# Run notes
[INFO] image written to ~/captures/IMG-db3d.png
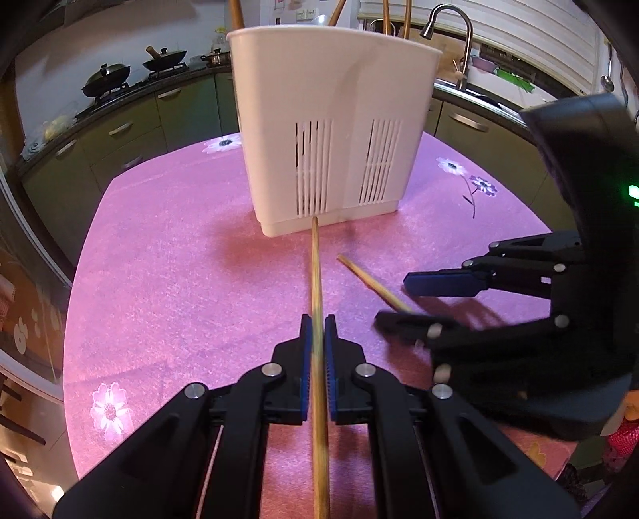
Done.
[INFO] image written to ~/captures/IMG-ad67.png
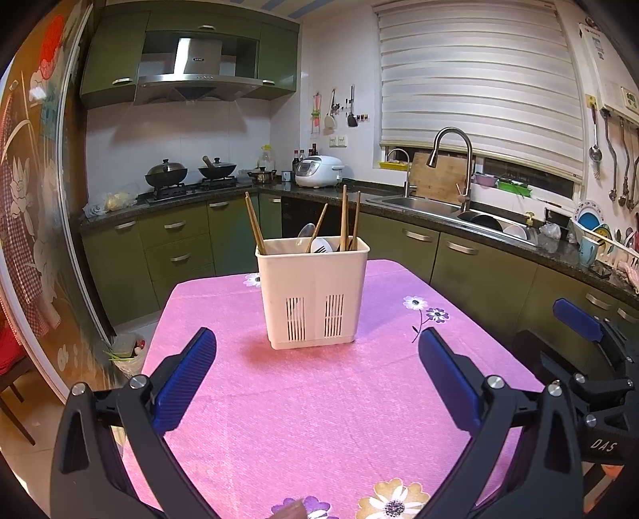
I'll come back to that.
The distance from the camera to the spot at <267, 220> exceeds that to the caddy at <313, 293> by 1400mm.
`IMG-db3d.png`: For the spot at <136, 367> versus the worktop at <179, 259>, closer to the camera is the spot at <136, 367>.
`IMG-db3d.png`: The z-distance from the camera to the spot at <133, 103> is 801mm.
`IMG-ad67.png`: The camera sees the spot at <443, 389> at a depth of 80mm.
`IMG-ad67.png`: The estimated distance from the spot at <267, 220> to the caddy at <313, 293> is 1483mm.
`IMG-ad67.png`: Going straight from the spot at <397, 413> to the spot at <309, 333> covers 172mm.
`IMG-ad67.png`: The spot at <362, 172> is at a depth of 1692mm.
